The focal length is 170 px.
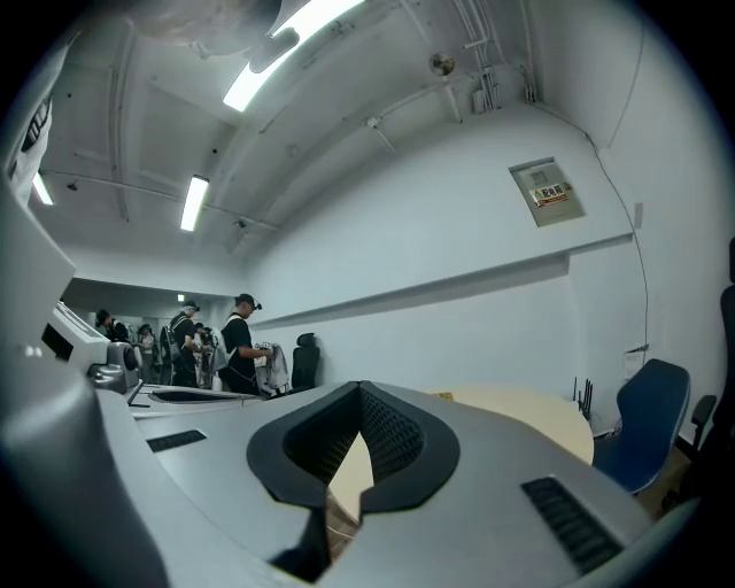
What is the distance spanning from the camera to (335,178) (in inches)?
81.06

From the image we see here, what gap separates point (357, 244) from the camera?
180.4 centimetres

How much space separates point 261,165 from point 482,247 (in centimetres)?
275.8

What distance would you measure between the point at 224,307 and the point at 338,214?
4127mm

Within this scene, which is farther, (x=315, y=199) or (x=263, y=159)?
(x=315, y=199)

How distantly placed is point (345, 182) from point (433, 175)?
1.162 metres

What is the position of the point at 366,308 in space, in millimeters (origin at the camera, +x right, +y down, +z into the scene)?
(18, 170, 1838)

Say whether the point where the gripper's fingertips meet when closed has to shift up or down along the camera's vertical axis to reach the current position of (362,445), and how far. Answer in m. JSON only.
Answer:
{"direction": "down", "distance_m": 0.526}

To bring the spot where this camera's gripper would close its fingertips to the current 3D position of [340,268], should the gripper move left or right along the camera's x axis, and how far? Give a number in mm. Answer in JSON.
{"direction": "left", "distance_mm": 272}

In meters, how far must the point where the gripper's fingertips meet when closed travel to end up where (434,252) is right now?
1.410

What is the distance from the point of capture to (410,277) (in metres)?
1.440

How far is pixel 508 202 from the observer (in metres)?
1.010

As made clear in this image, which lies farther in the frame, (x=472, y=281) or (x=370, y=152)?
(x=370, y=152)

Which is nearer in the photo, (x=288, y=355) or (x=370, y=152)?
(x=370, y=152)

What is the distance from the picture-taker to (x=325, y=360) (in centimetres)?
212.2

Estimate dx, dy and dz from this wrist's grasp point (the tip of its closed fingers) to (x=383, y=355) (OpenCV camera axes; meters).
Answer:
(0.184, 0.577, 1.558)

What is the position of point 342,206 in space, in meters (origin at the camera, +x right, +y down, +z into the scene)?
(-0.276, -1.065, 1.990)

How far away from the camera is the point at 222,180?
5.830 ft

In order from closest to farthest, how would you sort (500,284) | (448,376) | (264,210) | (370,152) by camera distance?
(500,284)
(448,376)
(370,152)
(264,210)

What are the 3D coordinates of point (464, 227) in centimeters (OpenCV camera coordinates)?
(78.0, -50.8, 120.5)

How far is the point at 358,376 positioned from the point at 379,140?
104.25 inches

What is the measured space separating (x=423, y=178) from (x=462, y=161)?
1.301 ft

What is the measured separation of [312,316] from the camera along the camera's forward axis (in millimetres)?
2338

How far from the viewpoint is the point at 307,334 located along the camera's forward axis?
2.219 m

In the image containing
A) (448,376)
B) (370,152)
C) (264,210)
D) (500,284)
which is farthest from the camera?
(264,210)

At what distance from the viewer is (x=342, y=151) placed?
65.59 inches

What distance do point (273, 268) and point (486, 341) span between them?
3.186 metres
